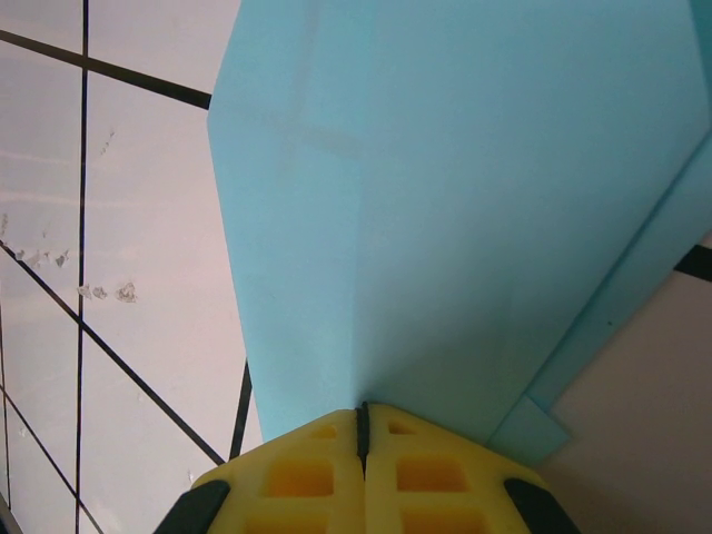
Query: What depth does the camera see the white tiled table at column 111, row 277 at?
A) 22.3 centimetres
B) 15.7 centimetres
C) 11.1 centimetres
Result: B
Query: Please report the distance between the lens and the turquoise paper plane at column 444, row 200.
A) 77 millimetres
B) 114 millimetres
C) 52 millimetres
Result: A
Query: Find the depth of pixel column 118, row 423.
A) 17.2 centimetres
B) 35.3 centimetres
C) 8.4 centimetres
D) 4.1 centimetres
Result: A
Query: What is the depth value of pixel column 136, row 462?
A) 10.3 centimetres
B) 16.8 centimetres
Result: B
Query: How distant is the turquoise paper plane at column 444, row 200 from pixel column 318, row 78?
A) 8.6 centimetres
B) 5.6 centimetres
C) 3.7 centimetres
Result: C
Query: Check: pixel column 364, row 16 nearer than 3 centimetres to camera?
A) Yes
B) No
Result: B
